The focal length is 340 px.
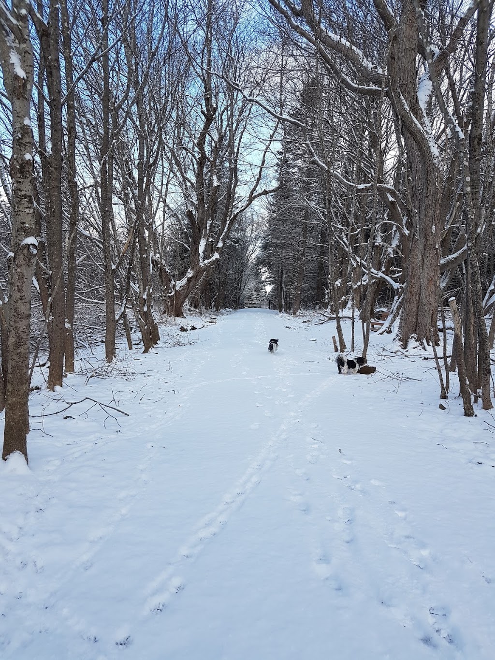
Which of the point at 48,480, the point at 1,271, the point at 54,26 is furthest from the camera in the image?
the point at 1,271

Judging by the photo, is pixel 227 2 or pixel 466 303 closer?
pixel 466 303

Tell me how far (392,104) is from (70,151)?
6.89 metres

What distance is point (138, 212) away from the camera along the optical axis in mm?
8500

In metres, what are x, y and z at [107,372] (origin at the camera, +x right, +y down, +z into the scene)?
(-2.89, 0.87, 7.02)

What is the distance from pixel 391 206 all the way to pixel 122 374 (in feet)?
28.0

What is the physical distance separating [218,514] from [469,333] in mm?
3828

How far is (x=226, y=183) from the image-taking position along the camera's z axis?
24.0 meters

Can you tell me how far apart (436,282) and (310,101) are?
643 cm

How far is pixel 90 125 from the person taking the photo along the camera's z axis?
823 cm

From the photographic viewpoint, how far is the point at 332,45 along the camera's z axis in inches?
299

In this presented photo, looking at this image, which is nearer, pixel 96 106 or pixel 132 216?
pixel 96 106

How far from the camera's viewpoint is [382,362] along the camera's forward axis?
7.98 meters

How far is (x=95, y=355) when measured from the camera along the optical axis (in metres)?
9.66

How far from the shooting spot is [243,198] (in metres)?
17.7

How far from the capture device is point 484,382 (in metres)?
4.33

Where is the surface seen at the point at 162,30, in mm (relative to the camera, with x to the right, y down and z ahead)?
(-1989, -6975, 7934)

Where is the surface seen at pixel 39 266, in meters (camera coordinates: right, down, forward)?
(-3.79, -1.15, 6.19)

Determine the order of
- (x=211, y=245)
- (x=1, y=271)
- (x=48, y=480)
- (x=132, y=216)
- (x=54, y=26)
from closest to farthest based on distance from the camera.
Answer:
(x=48, y=480) < (x=54, y=26) < (x=132, y=216) < (x=1, y=271) < (x=211, y=245)

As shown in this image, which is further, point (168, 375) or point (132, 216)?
point (132, 216)

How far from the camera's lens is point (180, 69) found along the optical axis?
9.40 m

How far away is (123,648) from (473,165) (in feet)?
17.9

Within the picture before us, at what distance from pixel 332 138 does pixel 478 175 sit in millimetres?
5312
